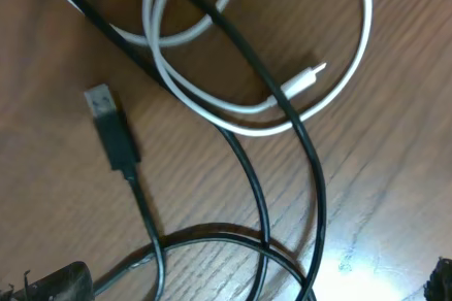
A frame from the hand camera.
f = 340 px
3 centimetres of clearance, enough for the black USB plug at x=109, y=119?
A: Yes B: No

A

